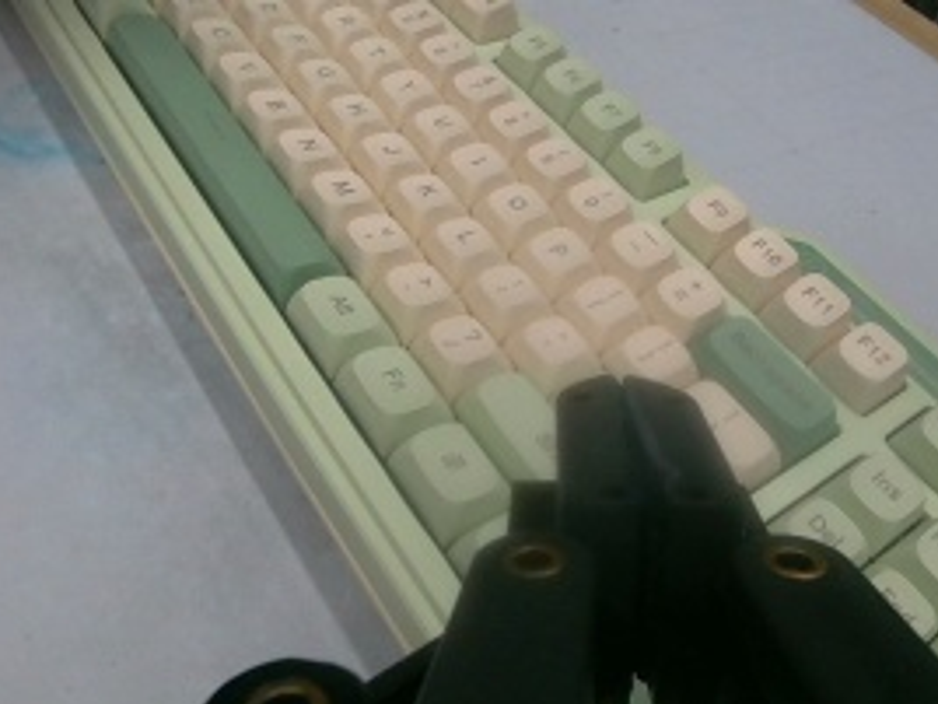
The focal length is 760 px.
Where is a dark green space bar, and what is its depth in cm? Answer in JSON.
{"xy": [288, 253], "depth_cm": 17.5}
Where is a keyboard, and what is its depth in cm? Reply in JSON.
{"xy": [453, 243], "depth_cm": 18.7}
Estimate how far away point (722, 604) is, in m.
0.075
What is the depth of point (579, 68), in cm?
23.2
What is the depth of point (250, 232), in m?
0.179
